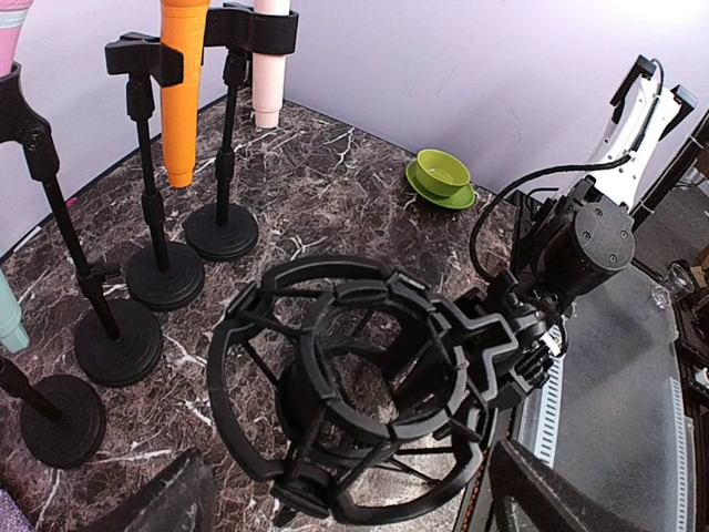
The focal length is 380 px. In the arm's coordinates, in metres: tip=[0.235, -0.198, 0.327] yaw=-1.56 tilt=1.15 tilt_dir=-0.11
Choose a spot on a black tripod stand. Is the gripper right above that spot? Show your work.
Black tripod stand: pixel (116, 337)
Spot straight below the gripper: (275, 519)
Error right in the image ≈ -0.201 m
Error up in the image ≈ 0.169 m
Image right, in the arm's axes = (cos(yaw), sin(yaw)) = (cos(-1.56), sin(-1.56)) = (0.011, -1.000)
Image up, in the arm's axes = (-sin(yaw), cos(yaw)) = (1.000, 0.011)
Move = error right × image right + error up × image up = -0.201 × (0.011, -1.000) + 0.169 × (1.000, 0.011) = (0.167, 0.203) m
New position = tip + move = (0.235, -0.198) + (0.167, 0.203) = (0.402, 0.005) m
Distance to move = √(0.167² + 0.203²) = 0.263 m
Lined up (within 0.02 m)? 0.263 ≥ 0.02, so no
